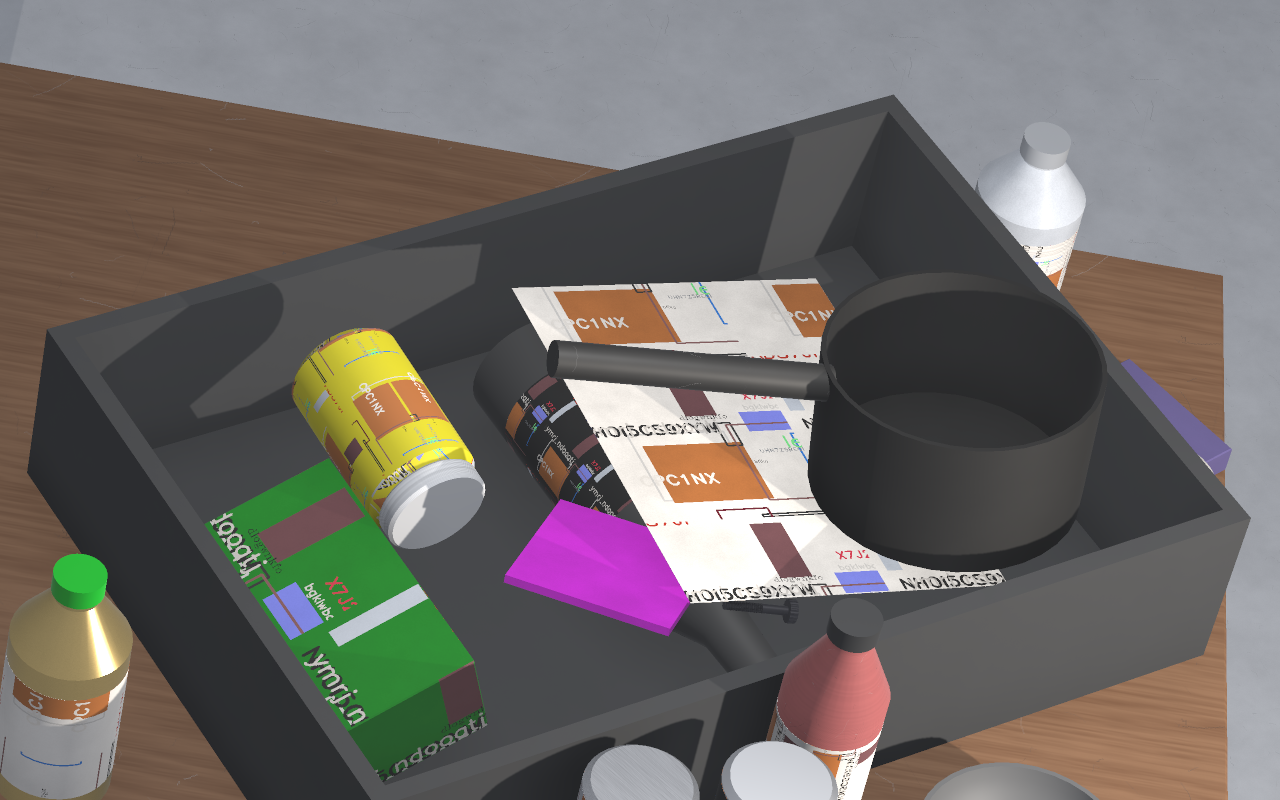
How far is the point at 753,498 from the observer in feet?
11.190

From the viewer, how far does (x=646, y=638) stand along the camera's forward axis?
343.1 centimetres

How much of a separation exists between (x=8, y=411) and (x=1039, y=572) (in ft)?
2.078

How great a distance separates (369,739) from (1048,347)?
1.628 ft

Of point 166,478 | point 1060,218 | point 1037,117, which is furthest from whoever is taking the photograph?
point 1037,117

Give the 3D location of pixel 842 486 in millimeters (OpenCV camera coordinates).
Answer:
(119, 51, 3387)

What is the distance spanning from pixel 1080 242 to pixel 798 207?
1.336 metres

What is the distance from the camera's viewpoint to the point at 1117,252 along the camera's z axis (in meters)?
4.959

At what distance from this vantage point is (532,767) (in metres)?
3.196

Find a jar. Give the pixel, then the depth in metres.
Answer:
[388,437], 3.324 metres

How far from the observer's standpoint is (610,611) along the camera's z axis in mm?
3303

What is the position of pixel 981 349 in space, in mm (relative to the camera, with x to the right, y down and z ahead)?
(207, -31, 3485)

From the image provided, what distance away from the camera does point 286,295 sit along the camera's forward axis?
3.440 meters

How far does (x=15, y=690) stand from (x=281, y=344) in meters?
0.357

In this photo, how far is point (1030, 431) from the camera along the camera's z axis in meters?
3.488

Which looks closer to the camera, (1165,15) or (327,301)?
(327,301)

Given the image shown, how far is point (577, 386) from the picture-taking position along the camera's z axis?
3456mm

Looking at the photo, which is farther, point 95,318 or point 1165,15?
point 1165,15
